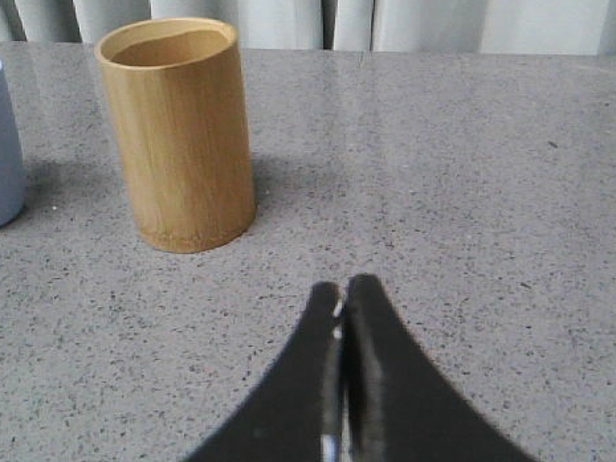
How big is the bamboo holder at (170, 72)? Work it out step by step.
Physical size: about 14.7 cm
Edge pixels: (163, 19), (194, 250)
Size in pixels = sqrt((194 - 163)^2 + (250 - 19)^2) = 233 px
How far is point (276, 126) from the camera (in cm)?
55.9
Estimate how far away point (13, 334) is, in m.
0.36
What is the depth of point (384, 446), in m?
0.07
